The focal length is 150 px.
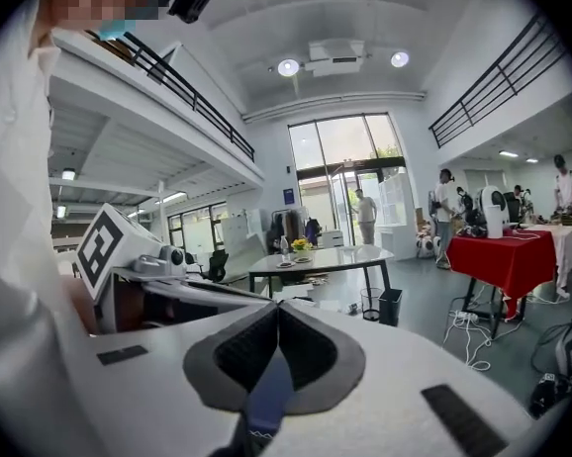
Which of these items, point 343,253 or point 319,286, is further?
point 319,286

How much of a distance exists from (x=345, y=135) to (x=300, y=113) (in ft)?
5.329

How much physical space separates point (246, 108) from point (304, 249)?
5.010m

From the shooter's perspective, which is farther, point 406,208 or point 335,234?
point 335,234

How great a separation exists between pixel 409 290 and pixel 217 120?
4.591 meters

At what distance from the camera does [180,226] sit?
5297 mm

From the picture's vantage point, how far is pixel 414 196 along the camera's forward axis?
3572mm

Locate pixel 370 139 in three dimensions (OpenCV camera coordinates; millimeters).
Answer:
(2720, -2829, 4047)

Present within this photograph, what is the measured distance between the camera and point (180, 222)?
528.5cm

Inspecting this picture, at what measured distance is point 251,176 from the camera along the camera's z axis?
144.61 inches

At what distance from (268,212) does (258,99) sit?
3.847m

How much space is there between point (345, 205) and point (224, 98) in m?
4.585

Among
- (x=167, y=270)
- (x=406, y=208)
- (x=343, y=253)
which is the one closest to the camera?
(x=167, y=270)

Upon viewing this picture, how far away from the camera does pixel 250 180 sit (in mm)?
3643

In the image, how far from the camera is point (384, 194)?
354.1 cm

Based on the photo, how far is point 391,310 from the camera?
93.4cm

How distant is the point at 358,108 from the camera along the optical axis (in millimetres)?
3808

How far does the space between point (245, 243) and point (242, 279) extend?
97.6 cm

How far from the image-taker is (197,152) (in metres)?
1.981

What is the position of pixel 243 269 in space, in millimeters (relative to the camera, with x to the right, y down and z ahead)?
(-1144, 1124, 3883)

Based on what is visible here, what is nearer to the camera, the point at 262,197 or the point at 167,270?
the point at 167,270

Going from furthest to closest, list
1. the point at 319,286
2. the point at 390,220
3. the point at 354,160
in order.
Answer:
1. the point at 354,160
2. the point at 390,220
3. the point at 319,286

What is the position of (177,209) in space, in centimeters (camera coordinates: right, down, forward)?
(-442.4, -81.4, 523.5)
